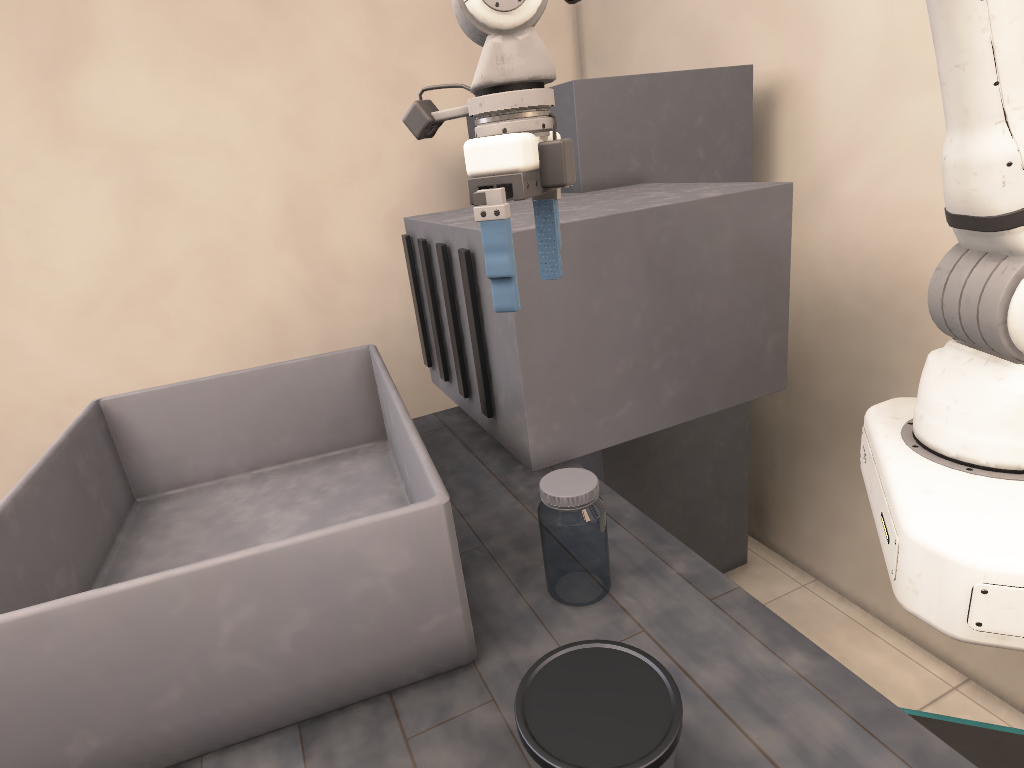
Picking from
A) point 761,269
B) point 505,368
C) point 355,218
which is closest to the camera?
point 505,368

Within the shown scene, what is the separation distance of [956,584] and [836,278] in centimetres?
105.7

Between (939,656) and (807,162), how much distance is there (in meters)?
1.16

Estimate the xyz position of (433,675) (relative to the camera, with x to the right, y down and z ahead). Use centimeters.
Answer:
(-7.3, 26.9, 58.3)

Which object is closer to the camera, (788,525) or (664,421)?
(664,421)

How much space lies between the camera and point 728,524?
1.74 meters

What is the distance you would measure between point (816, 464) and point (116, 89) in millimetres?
2060

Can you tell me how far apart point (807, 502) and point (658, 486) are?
1.414 ft

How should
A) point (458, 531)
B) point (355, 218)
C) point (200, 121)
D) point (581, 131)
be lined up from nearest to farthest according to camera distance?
point (458, 531) → point (581, 131) → point (200, 121) → point (355, 218)

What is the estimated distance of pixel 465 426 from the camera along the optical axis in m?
1.12

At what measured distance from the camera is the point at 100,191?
1691mm

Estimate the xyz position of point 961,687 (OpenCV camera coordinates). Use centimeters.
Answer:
(96.5, 65.1, 135.4)

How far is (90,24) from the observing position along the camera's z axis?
159.0cm

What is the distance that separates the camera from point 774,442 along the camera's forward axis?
5.701 feet

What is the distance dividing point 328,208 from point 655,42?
3.506ft

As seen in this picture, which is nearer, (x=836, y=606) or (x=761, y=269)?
(x=761, y=269)

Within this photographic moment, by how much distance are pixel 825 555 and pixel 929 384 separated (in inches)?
45.69

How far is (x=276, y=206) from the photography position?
187.7cm

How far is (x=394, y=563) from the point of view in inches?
21.05

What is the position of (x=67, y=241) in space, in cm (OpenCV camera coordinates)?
(-119.2, -38.2, 169.1)

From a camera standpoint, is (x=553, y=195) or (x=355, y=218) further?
(x=355, y=218)

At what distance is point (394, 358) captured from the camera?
7.067 ft

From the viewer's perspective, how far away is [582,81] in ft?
4.00
